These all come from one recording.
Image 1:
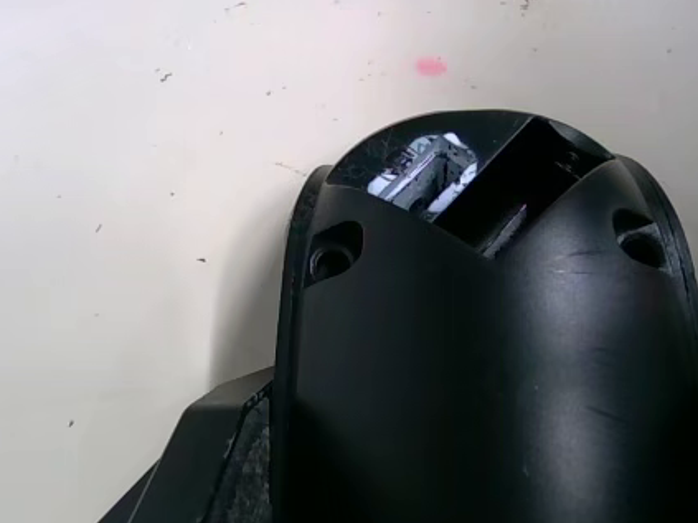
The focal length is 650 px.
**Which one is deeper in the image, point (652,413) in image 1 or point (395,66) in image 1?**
Point (395,66) in image 1.

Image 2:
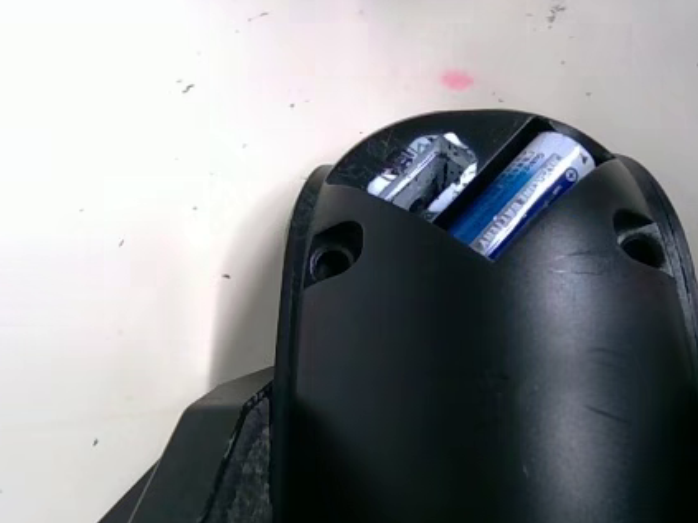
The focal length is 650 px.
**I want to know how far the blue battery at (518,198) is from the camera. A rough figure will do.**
9 cm.

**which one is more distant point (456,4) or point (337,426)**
Point (456,4).

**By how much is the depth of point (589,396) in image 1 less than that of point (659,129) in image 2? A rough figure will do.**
4 cm.

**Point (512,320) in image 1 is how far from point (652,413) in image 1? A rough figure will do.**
2 cm.

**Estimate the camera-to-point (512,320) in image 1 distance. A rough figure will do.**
8 cm.

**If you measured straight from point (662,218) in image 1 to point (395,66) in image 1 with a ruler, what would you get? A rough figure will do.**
7 cm.

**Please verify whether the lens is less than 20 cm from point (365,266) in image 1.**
Yes.

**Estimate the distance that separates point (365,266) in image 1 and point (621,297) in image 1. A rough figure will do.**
3 cm.

